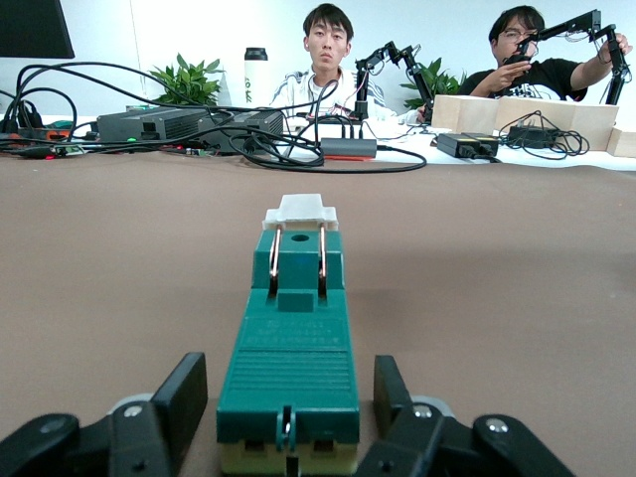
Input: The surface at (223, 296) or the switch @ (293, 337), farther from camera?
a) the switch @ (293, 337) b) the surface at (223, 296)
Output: b)
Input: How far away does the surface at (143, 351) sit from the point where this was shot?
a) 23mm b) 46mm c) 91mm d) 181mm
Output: d)
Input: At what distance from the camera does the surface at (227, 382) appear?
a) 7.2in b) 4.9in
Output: b)
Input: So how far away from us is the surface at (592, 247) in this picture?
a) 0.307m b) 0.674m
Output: a)
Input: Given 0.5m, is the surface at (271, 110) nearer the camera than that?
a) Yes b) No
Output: b)
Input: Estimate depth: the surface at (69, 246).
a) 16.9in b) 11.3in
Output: b)
